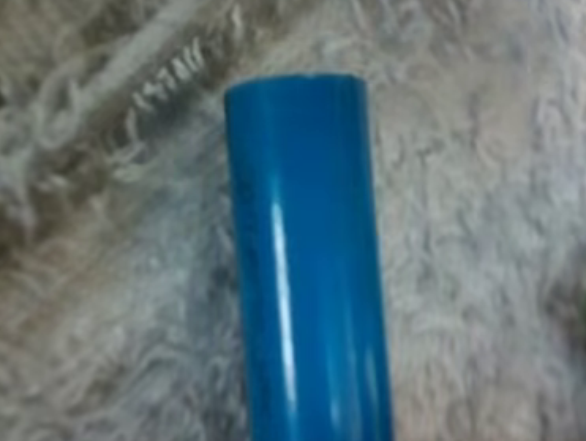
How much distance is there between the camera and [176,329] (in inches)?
5.11

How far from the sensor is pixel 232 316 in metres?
0.132

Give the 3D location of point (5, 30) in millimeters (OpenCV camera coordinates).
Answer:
(-36, -24, 123)

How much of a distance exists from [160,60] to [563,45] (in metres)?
0.062

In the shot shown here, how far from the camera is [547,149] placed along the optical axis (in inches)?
5.75

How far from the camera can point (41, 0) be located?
0.408 feet

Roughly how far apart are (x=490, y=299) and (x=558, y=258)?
1.3 cm

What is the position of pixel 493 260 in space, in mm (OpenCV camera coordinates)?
(30, 6, 143)

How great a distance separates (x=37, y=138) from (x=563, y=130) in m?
0.078

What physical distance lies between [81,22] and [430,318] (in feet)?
0.210

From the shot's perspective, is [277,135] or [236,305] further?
[236,305]

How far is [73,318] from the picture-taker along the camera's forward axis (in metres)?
0.126

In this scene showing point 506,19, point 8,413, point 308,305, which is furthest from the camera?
point 506,19

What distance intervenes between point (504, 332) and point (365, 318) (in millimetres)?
50

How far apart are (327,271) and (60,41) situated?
51mm

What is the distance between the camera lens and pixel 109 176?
0.415 feet

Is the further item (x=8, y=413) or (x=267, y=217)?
(x=8, y=413)

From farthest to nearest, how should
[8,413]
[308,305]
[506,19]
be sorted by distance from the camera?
[506,19] > [8,413] > [308,305]

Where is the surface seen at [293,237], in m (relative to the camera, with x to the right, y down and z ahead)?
(0.000, 0.002, 0.099)

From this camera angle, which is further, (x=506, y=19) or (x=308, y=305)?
(x=506, y=19)

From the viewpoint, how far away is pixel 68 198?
0.409ft

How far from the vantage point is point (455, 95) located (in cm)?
14.2

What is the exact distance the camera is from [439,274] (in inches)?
5.55
